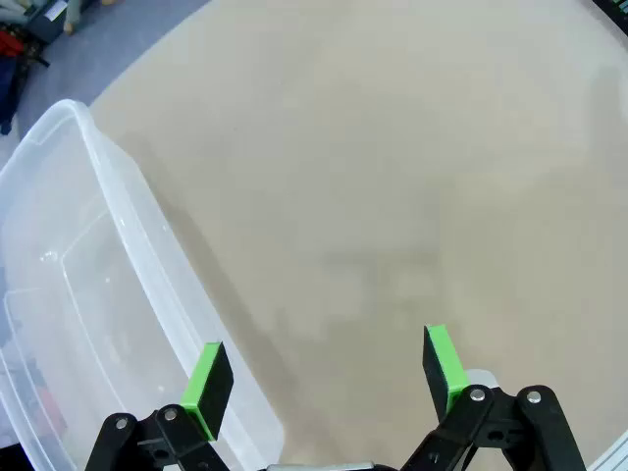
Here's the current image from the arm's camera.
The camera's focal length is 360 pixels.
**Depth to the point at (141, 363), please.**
approximately 28.2 centimeters

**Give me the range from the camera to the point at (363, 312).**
approximately 25.6 centimeters

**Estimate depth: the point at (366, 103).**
approximately 27.7 centimeters

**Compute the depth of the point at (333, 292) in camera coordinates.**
approximately 26.2 centimeters

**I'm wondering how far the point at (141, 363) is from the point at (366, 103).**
approximately 29.9 centimeters

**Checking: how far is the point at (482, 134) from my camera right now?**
approximately 25.6 centimeters

